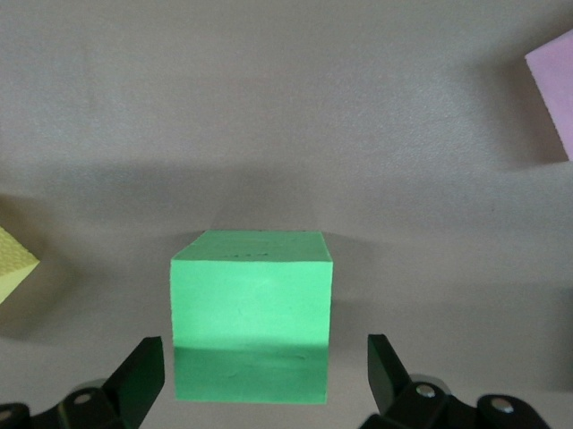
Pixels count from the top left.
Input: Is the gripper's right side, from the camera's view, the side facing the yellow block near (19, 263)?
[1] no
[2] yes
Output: [1] no
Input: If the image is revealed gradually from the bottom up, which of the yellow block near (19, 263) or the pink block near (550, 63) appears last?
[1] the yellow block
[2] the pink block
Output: [2] the pink block
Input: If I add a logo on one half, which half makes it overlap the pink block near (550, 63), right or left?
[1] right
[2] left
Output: [1] right
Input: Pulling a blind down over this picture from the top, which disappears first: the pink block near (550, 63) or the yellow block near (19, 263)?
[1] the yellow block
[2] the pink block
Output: [2] the pink block
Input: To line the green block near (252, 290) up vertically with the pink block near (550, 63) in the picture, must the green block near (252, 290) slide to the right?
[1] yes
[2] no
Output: [1] yes
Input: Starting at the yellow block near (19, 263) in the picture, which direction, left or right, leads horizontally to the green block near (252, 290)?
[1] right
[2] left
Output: [1] right
